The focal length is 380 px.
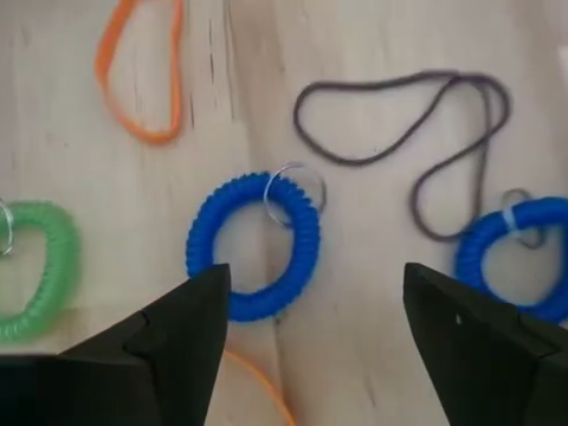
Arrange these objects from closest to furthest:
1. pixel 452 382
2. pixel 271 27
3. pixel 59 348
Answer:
1. pixel 452 382
2. pixel 59 348
3. pixel 271 27

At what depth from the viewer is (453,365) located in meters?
0.081

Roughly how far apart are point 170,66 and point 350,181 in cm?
8.9

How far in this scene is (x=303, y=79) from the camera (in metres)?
0.160

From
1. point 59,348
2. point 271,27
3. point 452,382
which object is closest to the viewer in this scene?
point 452,382

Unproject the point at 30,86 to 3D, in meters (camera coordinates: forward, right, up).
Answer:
(0.159, -0.106, 0.053)

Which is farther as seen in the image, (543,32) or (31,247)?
(543,32)

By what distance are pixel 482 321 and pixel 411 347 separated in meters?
0.077

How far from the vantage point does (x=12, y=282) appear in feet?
0.471

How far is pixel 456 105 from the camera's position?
0.159 meters

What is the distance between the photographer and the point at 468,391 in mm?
76

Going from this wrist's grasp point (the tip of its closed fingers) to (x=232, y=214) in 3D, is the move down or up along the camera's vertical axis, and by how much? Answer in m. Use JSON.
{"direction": "up", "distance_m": 0.019}

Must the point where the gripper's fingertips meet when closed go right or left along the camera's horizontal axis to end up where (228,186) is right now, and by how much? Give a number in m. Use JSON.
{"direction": "left", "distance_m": 0.031}

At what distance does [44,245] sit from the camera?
0.146m

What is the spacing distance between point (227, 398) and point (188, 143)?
98 mm

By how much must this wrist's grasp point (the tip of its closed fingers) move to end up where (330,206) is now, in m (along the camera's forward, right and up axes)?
(0.041, 0.008, 0.023)

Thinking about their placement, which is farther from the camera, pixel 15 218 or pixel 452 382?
pixel 15 218

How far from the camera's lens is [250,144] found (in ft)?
0.508

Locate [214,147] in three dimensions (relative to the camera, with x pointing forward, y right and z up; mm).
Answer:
(155, -28, 26)

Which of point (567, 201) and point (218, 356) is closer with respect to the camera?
point (218, 356)

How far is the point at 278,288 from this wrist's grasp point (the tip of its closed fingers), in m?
0.032

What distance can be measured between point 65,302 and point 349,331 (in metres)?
0.107

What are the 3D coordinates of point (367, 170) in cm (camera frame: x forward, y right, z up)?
(15.3, 3.3, 1.7)

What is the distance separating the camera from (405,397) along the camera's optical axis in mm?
137

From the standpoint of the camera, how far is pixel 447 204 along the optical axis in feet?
0.495

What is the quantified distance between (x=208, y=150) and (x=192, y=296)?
0.277 ft
